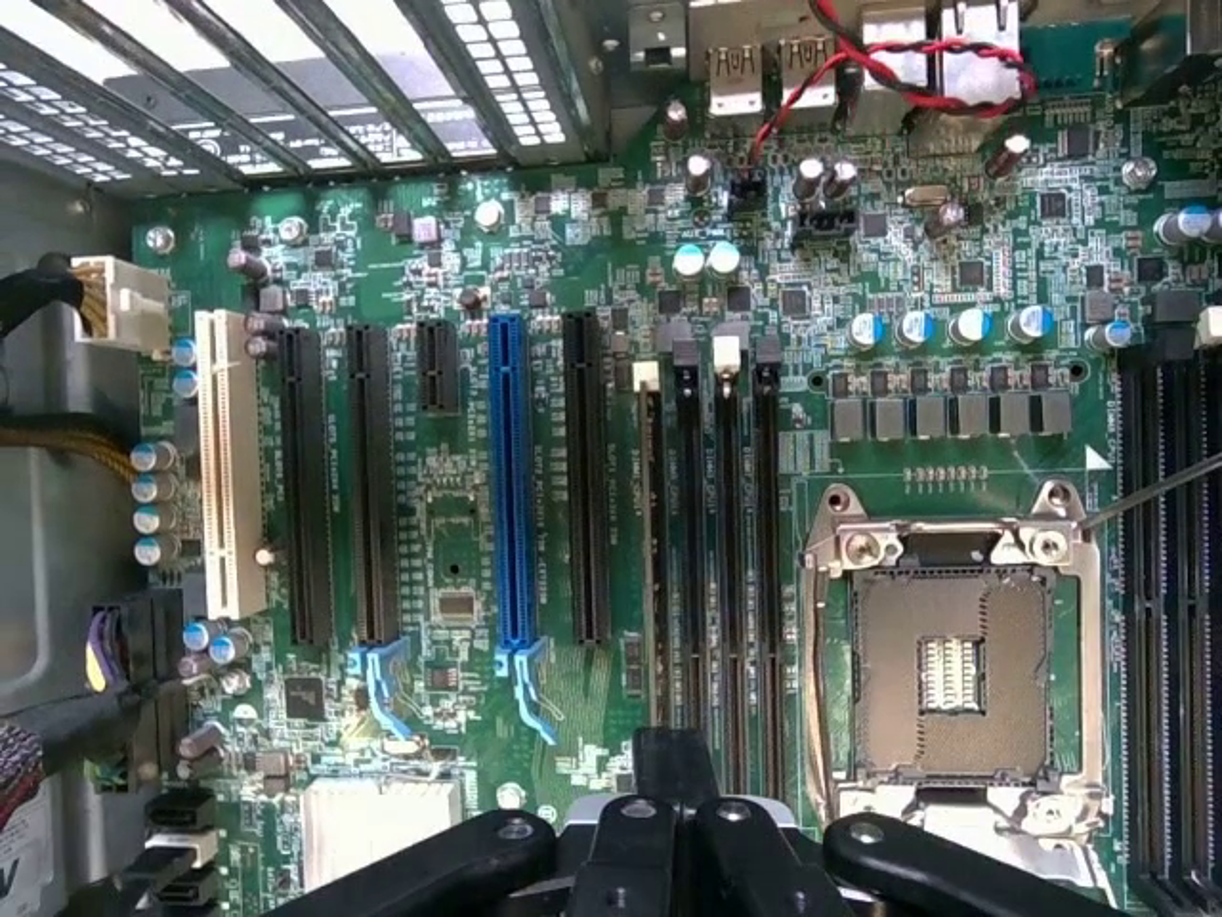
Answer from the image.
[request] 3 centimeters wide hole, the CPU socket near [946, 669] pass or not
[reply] Nope.
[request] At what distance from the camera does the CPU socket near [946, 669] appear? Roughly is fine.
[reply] Around 20 centimeters.
